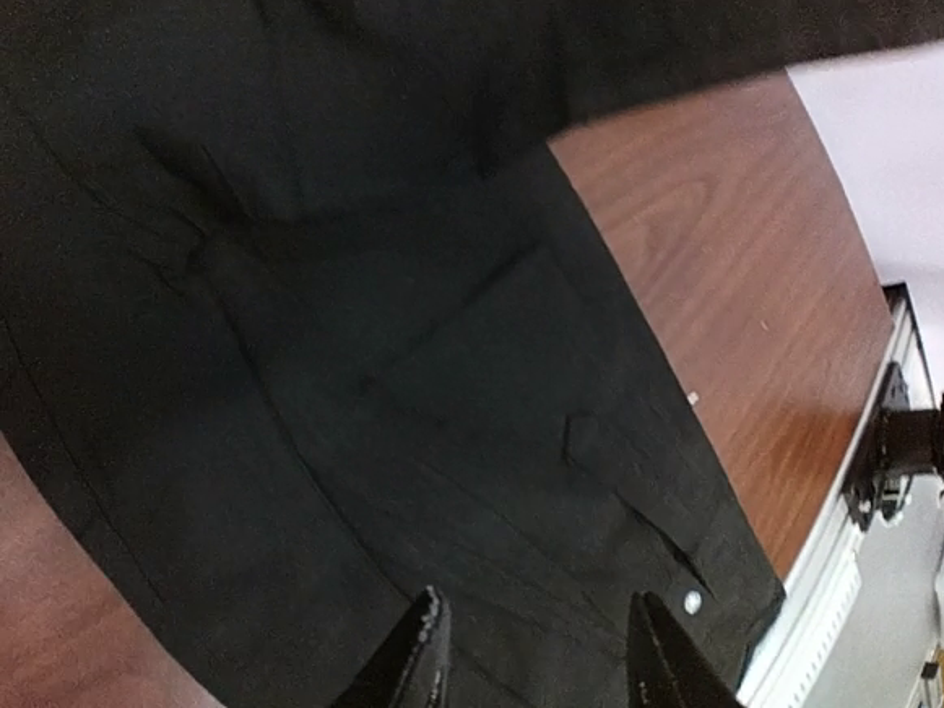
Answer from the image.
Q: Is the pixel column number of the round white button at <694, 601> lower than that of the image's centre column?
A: no
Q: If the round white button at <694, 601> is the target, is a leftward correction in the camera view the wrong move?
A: yes
